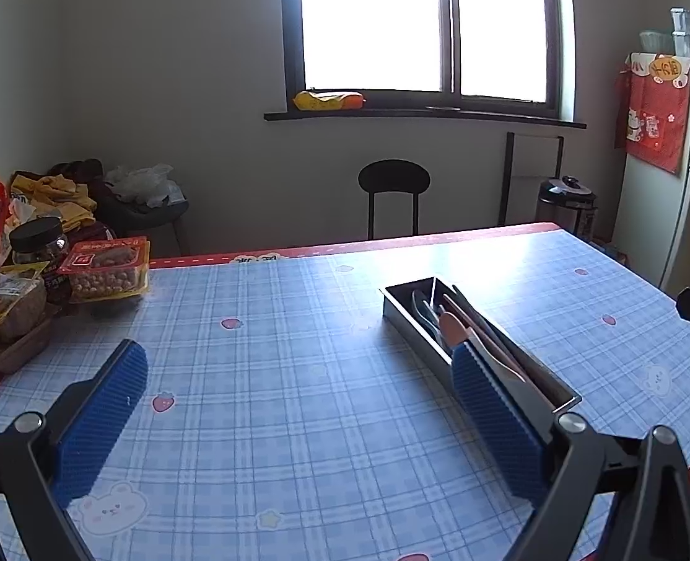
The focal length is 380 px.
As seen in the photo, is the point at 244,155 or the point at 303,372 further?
the point at 244,155

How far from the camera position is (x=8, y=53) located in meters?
0.60

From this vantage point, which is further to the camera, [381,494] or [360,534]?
[381,494]

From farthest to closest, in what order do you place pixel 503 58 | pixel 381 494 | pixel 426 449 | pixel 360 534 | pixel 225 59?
pixel 503 58 → pixel 225 59 → pixel 426 449 → pixel 381 494 → pixel 360 534

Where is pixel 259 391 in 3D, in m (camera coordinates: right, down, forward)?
(-0.088, 0.120, 0.389)

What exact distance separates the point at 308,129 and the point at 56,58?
0.99 meters

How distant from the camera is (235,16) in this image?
104.0 cm

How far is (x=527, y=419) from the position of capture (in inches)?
2.99

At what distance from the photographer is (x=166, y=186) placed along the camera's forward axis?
1.04 metres

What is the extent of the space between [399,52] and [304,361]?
4.555ft

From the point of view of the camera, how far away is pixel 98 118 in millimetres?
1050

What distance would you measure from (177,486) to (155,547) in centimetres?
6.5

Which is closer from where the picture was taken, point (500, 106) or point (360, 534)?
point (360, 534)

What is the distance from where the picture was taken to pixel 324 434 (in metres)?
0.34

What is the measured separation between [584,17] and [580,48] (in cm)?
18.3

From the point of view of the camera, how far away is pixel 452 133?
1.43m

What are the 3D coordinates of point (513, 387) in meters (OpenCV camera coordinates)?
(0.042, 0.027, 0.086)

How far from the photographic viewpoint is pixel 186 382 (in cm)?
39.1

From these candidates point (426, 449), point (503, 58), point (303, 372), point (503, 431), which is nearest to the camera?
point (503, 431)

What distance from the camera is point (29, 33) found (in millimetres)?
679

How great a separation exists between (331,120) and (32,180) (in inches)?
40.08

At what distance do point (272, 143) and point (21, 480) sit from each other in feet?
4.42

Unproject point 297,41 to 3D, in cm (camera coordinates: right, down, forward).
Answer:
(-15.4, -86.0, 118.2)
